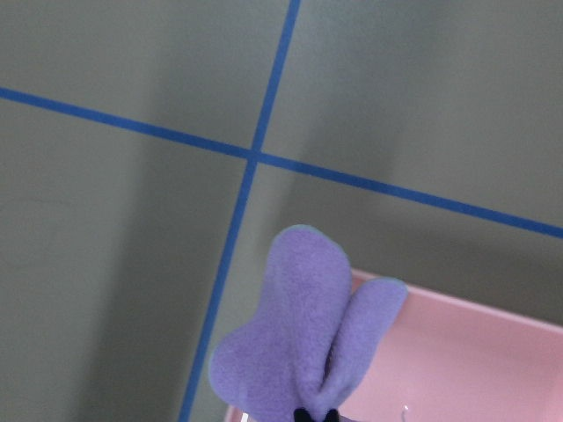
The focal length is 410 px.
Input: Estimate the true distance between the surface at 124,354 and the surface at 542,166. Answer in centimetres. Say it as you would aloud.
Output: Forty-five centimetres
Input: Estimate the true distance between the surface at 389,100 and the surface at 234,211. Answer in centimetres. Say it as you would aloud.
Output: Nineteen centimetres
Input: Estimate the true distance between the surface at 162,127 and the surface at 530,213. Answer in centimetres. Say it as you would aloud.
Output: Thirty-seven centimetres
Input: Distance from camera to the surface at 234,211: does it exceed 100 centimetres? Return a boolean.
Output: False
Input: Guess how far the surface at 389,100 is from the lens. Answer in centimetres. Say it as you would aloud.
Output: Forty centimetres
Input: Tell me the distance from the viewpoint to the surface at 124,354. Answer in centimetres. Say it as you would aloud.
Output: Forty centimetres
Input: Report the depth value at the surface at 401,223. Answer in centimetres. Say it as you would aloud.
Output: Forty centimetres
